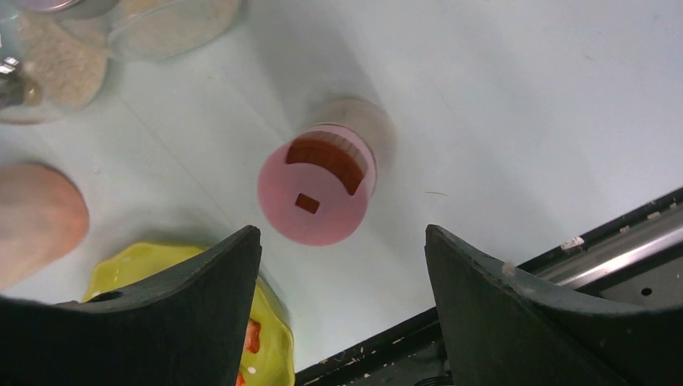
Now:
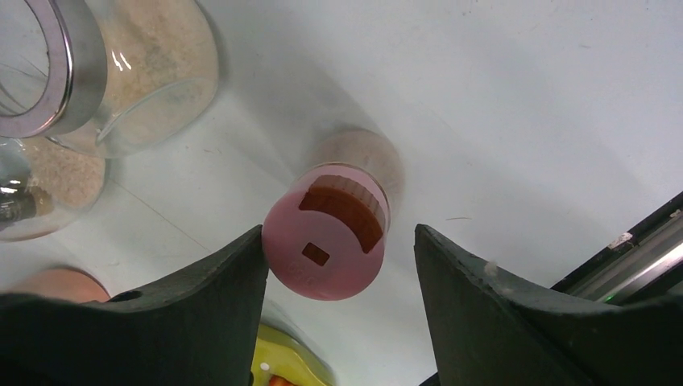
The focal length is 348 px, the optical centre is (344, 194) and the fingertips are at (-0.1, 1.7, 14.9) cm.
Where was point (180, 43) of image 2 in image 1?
out of view
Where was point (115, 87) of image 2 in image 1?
out of view
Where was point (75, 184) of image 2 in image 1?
[70, 81]
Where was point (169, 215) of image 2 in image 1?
[161, 135]
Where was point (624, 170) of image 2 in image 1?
[591, 180]
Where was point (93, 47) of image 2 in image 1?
out of view
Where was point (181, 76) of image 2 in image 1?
out of view
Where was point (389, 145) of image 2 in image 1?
[389, 120]
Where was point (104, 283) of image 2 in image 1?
[82, 189]
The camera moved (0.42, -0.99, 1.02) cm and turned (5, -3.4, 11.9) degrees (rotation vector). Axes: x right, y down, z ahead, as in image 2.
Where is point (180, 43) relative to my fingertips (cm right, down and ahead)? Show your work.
In image 1: out of view, so can't triangulate
Estimated depth ≈ 17.4 cm
Right of the camera ≈ -8.3 cm
Down from the camera ≈ -7.7 cm
Offset = (right, down, depth) − fingertips = (-8.3, -7.7, 17.4) − (-0.1, 1.7, 14.9) = (-8.2, -9.4, 2.5) cm
Between the fingers? no
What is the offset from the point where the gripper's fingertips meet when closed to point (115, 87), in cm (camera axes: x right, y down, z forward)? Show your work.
In image 1: out of view, so can't triangulate
Estimated depth ≈ 14.4 cm
Right of the camera = (x − centre x) × depth / focal length = (115 − 344) × 14.4 / 348 = -9.5 cm
Down from the camera = (y − centre y) × depth / focal length = (87 − 194) × 14.4 / 348 = -4.4 cm
Offset = (right, down, depth) − fingertips = (-9.5, -4.4, 14.4) − (-0.1, 1.7, 14.9) = (-9.4, -6.1, -0.5) cm
Between the fingers? no
